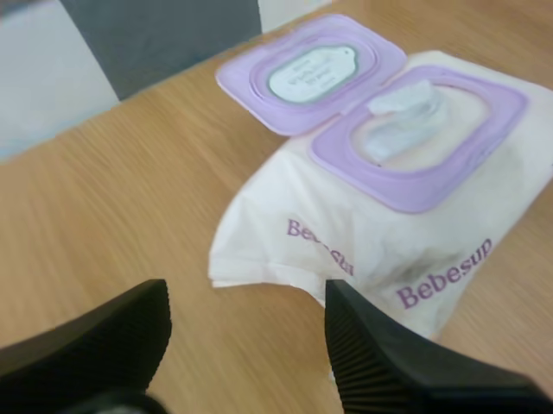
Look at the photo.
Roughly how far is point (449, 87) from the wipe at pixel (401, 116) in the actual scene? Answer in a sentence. The actual distance between point (449, 87) and the wipe at pixel (401, 116) is close to 0.035 m.
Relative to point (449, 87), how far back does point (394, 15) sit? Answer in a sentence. Point (394, 15) is more remote from the camera than point (449, 87) by 0.151 m.
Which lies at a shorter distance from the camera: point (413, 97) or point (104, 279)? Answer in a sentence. Checking point (413, 97) against point (104, 279), the one with less depth is point (413, 97).
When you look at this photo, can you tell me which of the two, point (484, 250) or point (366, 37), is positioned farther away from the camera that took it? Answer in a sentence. In terms of distance to the camera, between point (484, 250) and point (366, 37) the larger belongs to point (366, 37).
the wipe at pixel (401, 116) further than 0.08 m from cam Yes.
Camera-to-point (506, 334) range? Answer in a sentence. Point (506, 334) sits 0.183 m from the camera.
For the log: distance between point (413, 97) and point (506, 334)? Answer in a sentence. Point (413, 97) and point (506, 334) sit about 0.139 m from each other.
